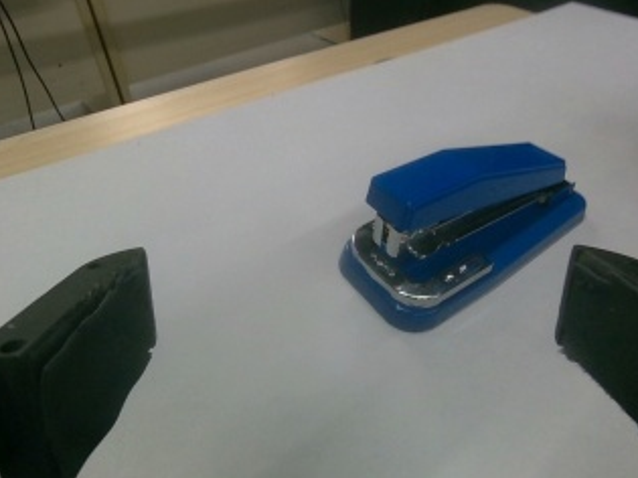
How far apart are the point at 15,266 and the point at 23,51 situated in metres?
1.170

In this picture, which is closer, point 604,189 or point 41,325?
point 41,325

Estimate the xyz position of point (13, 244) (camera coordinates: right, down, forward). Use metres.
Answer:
(-0.162, 0.003, 0.228)

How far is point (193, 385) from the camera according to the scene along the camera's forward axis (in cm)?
17.1

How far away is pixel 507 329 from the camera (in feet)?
0.622

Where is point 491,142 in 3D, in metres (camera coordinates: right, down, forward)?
(0.115, -0.064, 0.295)

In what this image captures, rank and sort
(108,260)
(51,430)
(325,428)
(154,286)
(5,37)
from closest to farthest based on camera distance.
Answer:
(51,430)
(108,260)
(325,428)
(154,286)
(5,37)

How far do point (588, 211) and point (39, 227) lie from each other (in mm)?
302

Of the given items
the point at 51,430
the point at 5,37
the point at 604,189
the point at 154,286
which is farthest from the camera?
the point at 5,37

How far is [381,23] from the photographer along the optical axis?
125.9 cm

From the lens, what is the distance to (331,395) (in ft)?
0.552

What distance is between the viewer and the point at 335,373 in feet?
0.574

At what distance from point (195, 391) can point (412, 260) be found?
10.3 cm

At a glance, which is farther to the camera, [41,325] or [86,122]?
[86,122]

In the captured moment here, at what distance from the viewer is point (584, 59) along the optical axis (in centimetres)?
38.8

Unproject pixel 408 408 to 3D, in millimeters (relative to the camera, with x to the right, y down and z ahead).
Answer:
(33, 63, 165)

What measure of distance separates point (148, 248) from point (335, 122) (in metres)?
0.160

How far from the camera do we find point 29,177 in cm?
26.9

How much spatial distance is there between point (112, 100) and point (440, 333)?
4.621 ft

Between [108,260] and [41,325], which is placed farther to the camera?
[108,260]

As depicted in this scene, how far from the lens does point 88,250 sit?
0.225m

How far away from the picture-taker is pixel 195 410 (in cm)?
16.4

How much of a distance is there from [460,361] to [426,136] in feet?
0.562
